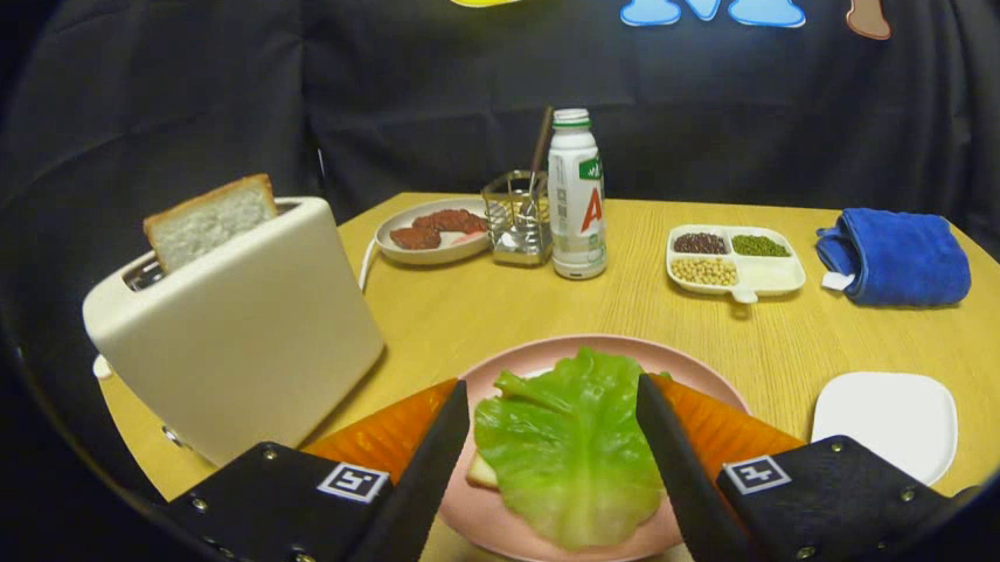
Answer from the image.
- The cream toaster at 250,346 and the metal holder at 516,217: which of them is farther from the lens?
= metal holder
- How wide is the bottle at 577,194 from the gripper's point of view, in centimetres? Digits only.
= 5.7
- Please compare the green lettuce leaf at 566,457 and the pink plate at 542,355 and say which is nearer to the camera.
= green lettuce leaf
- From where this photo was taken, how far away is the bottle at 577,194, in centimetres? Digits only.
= 37.8
